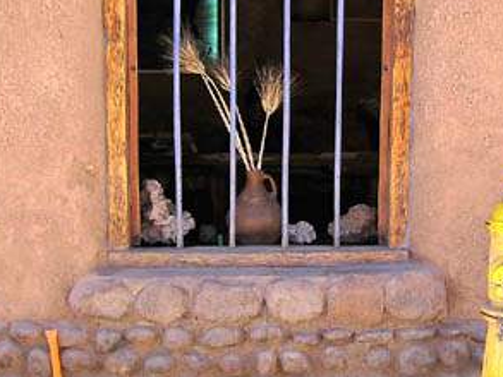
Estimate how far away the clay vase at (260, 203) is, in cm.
477.3
